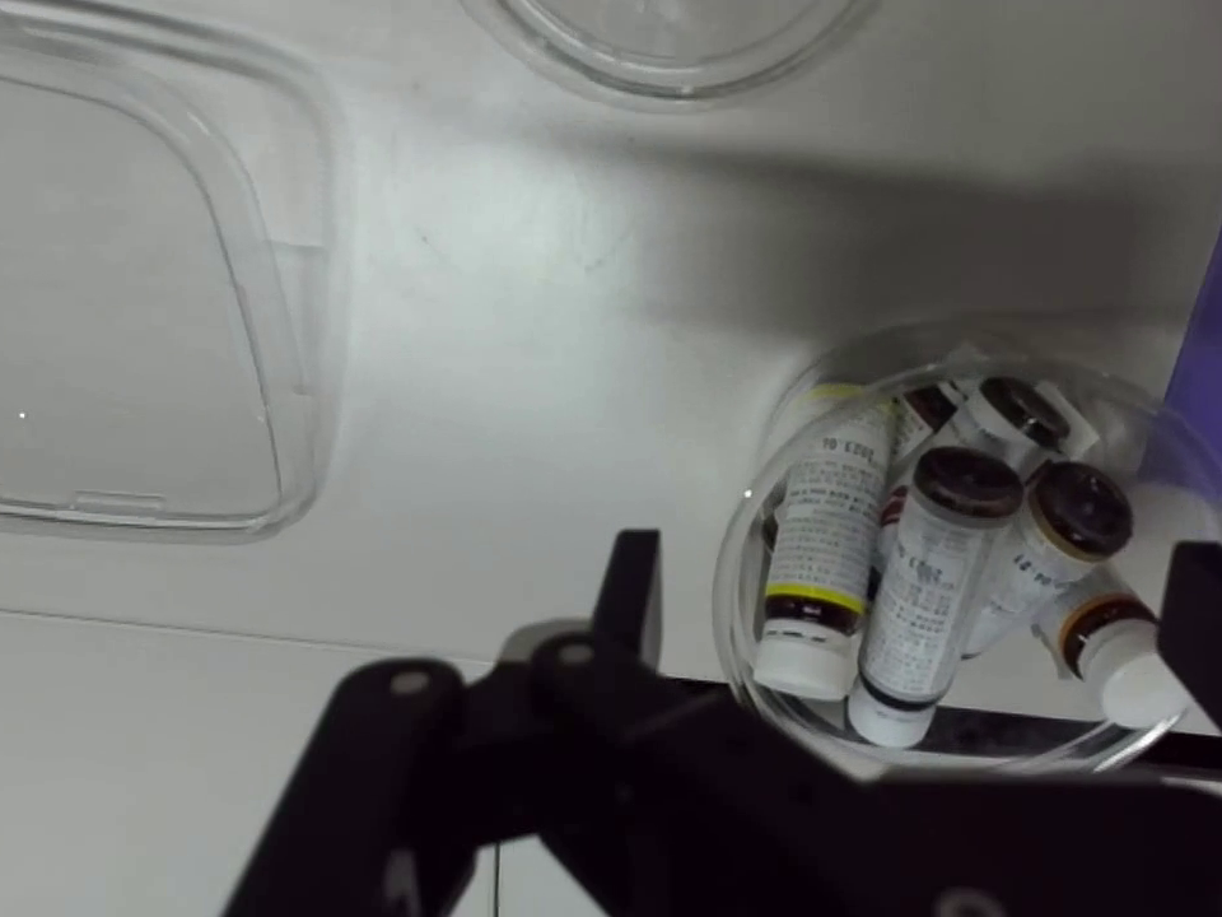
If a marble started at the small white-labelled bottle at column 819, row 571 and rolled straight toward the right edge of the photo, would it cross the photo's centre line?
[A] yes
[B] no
[B]

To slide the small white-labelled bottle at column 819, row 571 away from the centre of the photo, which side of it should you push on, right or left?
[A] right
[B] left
[B]

